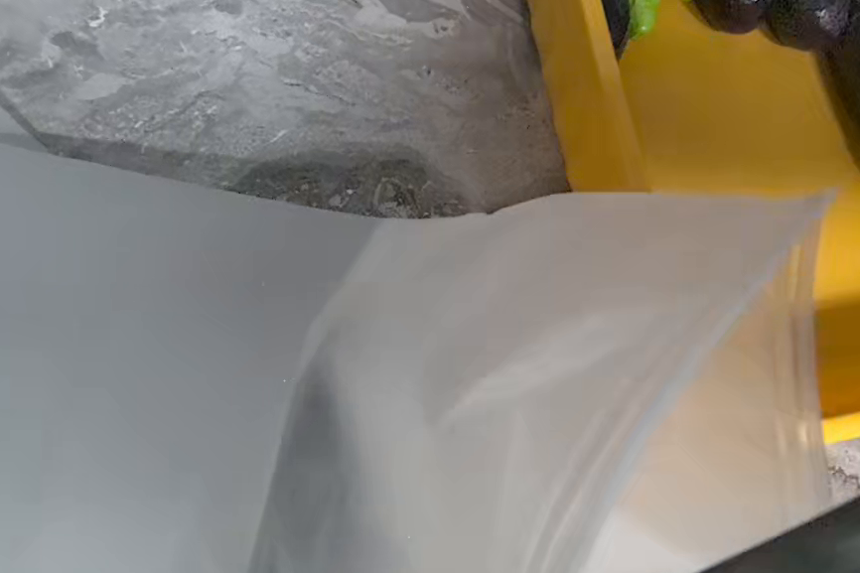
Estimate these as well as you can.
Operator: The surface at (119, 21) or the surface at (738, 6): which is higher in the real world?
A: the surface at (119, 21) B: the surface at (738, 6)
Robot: B
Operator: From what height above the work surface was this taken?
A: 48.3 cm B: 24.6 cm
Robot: B
